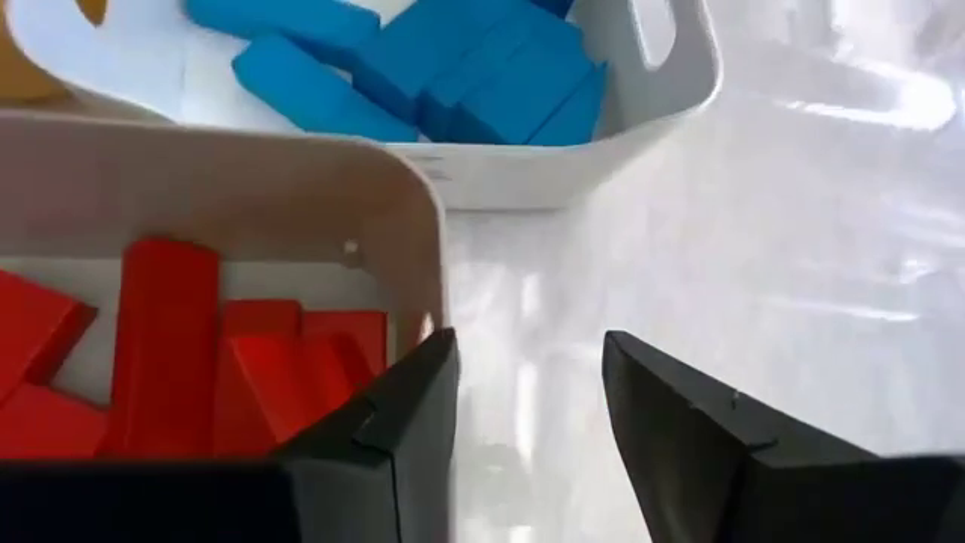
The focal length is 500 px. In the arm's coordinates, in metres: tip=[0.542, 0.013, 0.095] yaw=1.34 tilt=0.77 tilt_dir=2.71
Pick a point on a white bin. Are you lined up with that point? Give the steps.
White bin: at (148, 61)
Spot straight below the gripper: (467, 407)
Gap right in the picture: about -0.129 m
Gap up in the picture: about 0.122 m
Picture right, in the arm's axes = (cos(yaw), sin(yaw)) = (cos(1.34), sin(1.34)) = (0.229, 0.973)
Picture up, in the arm's axes = (-sin(yaw), cos(yaw)) = (-0.973, 0.229)
Move = gap right * picture right + gap up * picture up = -0.129 * (0.229, 0.973) + 0.122 * (-0.973, 0.229) = (-0.148, -0.098) m
Target = tip + move = (0.542, 0.013) + (-0.148, -0.098) = (0.394, -0.085) m
Distance to move = sqrt((-0.148)^2 + (-0.098)^2) = 0.178 m
Lined up (within 0.02 m)? 0.178 >= 0.02, so no
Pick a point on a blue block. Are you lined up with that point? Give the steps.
Blue block: at (282, 76)
Spot straight below the gripper: (467, 407)
Gap right in the picture: about -0.081 m
Gap up in the picture: about 0.127 m
Picture right, in the arm's axes = (cos(yaw), sin(yaw)) = (cos(1.34), sin(1.34)) = (0.229, 0.973)
Picture up, in the arm's axes = (-sin(yaw), cos(yaw)) = (-0.973, 0.229)
Move = gap right * picture right + gap up * picture up = -0.081 * (0.229, 0.973) + 0.127 * (-0.973, 0.229) = (-0.142, -0.050) m
Target = tip + move = (0.542, 0.013) + (-0.142, -0.050) = (0.400, -0.037) m
Distance to move = sqrt((-0.142)^2 + (-0.050)^2) = 0.151 m
Lined up (within 0.02 m)? 0.151 >= 0.02, so no
